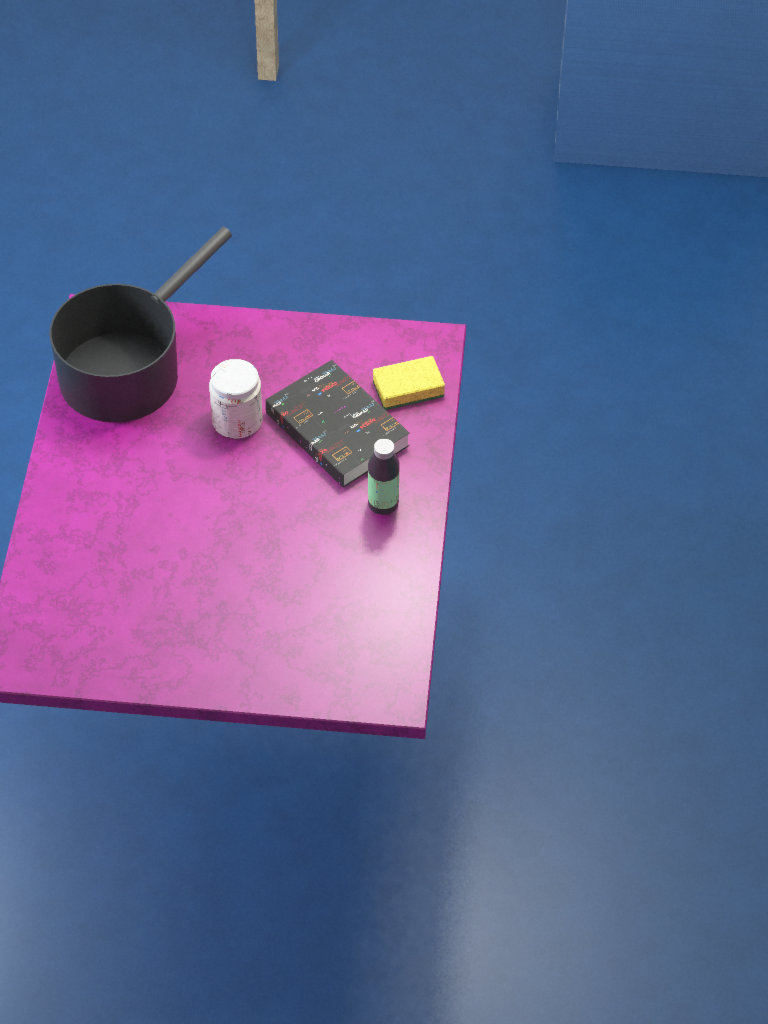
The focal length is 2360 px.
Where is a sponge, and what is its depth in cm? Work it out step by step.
Location: (408, 383)
Edges: (376, 390), (440, 376)
Size in the image = sqrt((440 - 376)**2 + (390 - 376)**2) = 66 px
Physical size ~ 10.8 cm
Depth = focal length * physical size / size in the image = 2360 * 10.8 / 66 = 386.2 cm
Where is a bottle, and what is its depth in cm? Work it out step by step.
Location: (383, 478)
Edges: (368, 477), (398, 477)
Size in the image = 398 - 368 = 30 px
Physical size ~ 4.6 cm
Depth = focal length * physical size / size in the image = 2360 * 4.6 / 30 = 361.9 cm
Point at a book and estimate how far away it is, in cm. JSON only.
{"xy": [335, 421], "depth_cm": 374.6}
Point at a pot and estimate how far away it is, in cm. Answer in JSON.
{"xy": [121, 345], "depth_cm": 387.9}
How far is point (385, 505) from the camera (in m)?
3.654
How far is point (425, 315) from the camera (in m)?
4.889
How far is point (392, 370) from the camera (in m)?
3.815
